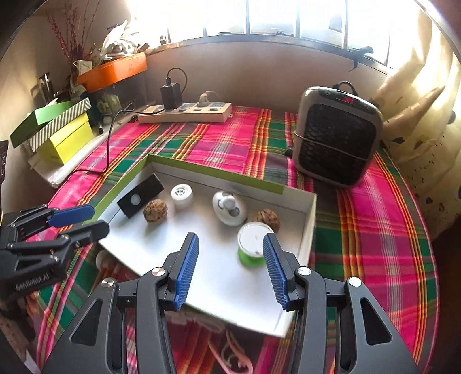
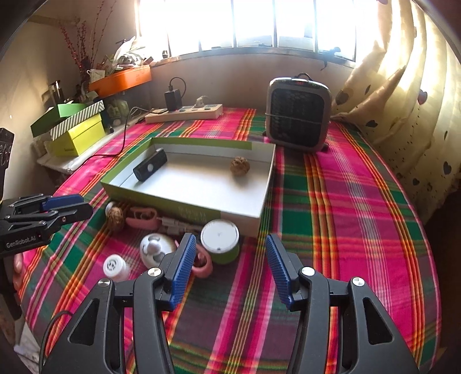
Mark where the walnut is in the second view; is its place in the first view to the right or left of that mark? left
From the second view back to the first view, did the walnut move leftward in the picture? yes
